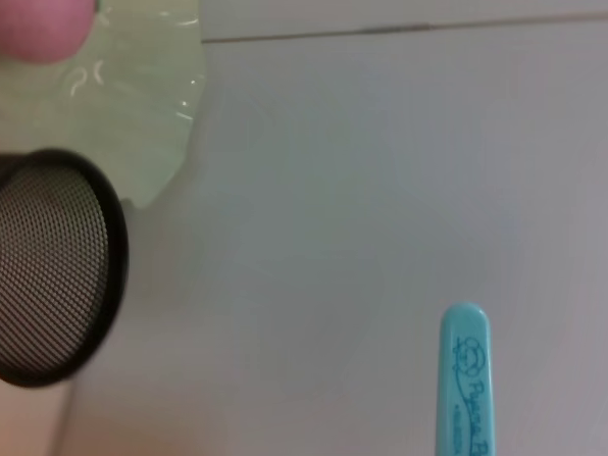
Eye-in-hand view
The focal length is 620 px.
Prompt: Is point (148, 168) farther from the camera than point (208, 142), or is it the other way around? Answer in a sentence.
Response: Comparing how far point (148, 168) and point (208, 142) are from the camera, the farther is point (208, 142).

Prompt: Camera distance of point (469, 28)? Tell me briefly.
Response: In camera coordinates, point (469, 28) has a depth of 16.8 in.

Prompt: Say the depth of point (175, 276). Answer in a sentence.
Response: From the viewpoint of this photo, point (175, 276) is 16.0 in away.

Prompt: Next, the distance between point (208, 142) and point (318, 147). Answer in a sentence.
Response: A string stretched from point (208, 142) to point (318, 147) would measure 3.2 in.

Prompt: When you look at this photo, can you tell me which of the two, point (67, 217) or point (597, 16), is positioned farther away from the camera that took it? Answer in a sentence.
Response: In terms of distance to the camera, between point (67, 217) and point (597, 16) the larger belongs to point (597, 16).

Prompt: What's the depth of point (318, 147) in this frame? Answer in a sentence.
Response: As far as I can tell, point (318, 147) is 16.5 in from the camera.

